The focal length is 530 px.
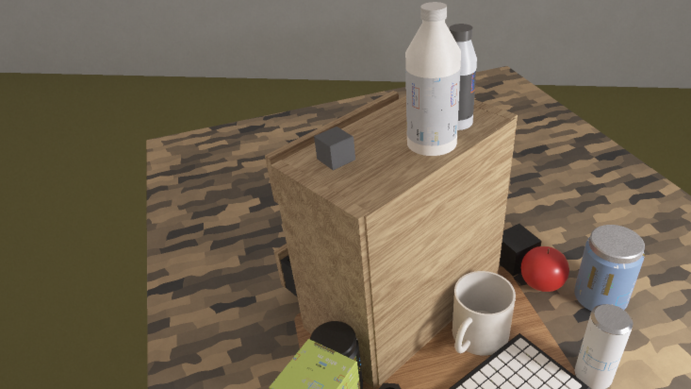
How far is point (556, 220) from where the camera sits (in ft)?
3.521

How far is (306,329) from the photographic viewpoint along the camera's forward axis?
902 mm

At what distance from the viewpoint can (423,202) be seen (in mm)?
681

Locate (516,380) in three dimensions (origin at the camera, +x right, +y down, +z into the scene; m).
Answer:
(0.250, 0.273, 0.771)

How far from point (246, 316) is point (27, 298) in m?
1.863

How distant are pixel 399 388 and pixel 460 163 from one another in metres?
0.340

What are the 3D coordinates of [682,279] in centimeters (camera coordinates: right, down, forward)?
(59.5, 15.1, 91.8)

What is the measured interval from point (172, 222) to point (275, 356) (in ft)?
1.484

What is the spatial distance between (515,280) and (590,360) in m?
0.232

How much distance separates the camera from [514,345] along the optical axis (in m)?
0.825

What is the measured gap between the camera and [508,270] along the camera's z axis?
0.967 metres

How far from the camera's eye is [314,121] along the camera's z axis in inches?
58.76

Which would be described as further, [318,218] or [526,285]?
[526,285]

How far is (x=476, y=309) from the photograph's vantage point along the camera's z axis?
89.8cm

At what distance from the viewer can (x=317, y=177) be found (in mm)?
681

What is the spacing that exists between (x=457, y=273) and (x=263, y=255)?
16.17 inches

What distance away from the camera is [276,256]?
921 millimetres

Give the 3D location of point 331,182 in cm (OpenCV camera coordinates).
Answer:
(-1.8, -1.5, 67.0)

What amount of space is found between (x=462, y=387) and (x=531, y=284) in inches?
9.38
